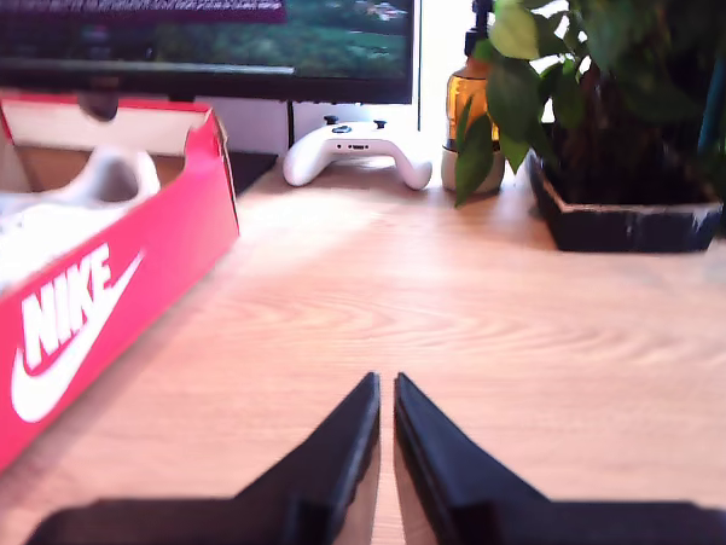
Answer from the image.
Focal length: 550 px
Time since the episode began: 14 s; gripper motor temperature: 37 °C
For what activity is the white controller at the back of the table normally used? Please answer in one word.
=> Gaming
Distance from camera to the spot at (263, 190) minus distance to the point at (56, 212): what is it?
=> 241 millimeters
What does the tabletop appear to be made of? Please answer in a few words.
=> Wood or wood-effect laminate
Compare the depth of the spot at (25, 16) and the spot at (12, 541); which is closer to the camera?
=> the spot at (12, 541)
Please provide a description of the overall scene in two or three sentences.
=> The photo shows a light-coloured tabletop with an open red box on the left and a leafy green plant in a dark pot on the right. A white game controller and an amber bottle stand towards the back, beneath and beside a screen. The dark jaws of a gripper are visible at the bottom of the view.
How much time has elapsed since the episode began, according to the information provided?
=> 14 seconds
